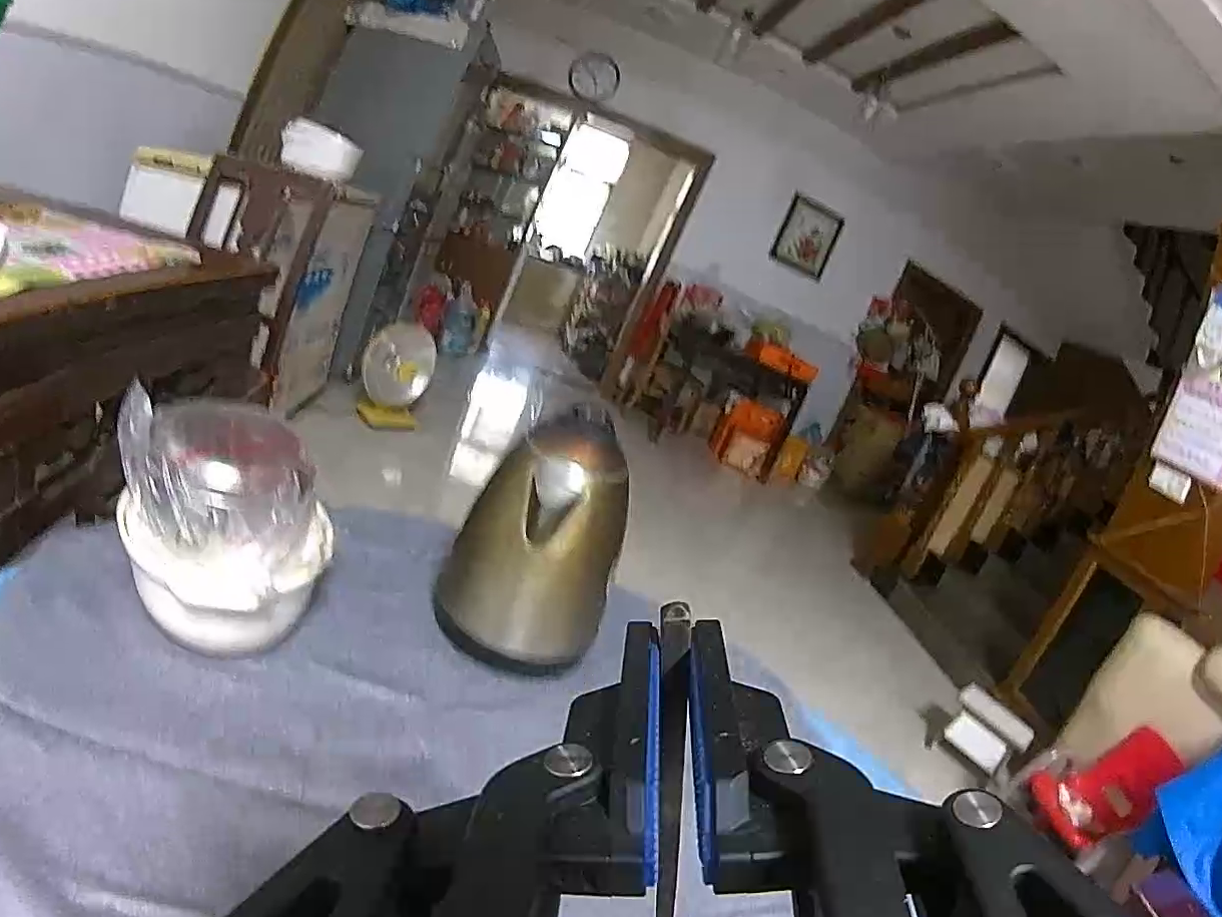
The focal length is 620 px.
How much length does the brass kettle have, in cm? Round it. Say it as you would aloud.
Answer: Twenty-three centimetres.
Between the brass kettle at (540, 555) and the plastic-wrapped jar at (219, 535), what's the distance, in cm? Round it. Say it as you would aloud.
Answer: Twenty-five centimetres.
How wide must the gripper open to fit around the brass kettle, in cm? Round it. Say it as you would aloud.
Answer: Thirteen centimetres.
I want to know how far the brass kettle is from the camera. (Unit: cm) Round it. Say it as you would aloud.
Answer: Forty-eight centimetres.
